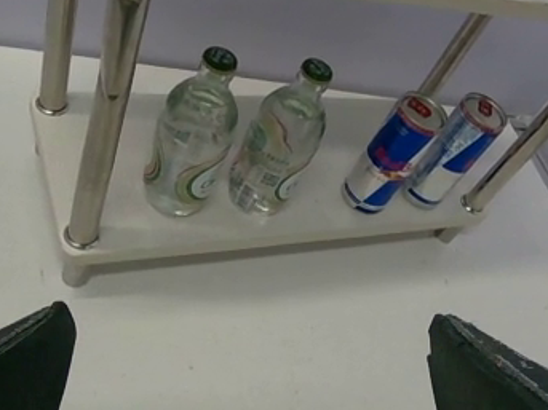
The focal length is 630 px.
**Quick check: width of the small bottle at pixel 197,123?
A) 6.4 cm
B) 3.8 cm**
A

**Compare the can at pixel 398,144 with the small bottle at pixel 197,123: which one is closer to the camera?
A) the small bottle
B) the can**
A

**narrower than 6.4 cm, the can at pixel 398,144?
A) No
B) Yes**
B

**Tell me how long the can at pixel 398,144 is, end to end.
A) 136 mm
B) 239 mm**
A

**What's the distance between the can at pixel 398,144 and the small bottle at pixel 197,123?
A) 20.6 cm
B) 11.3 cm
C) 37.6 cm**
A

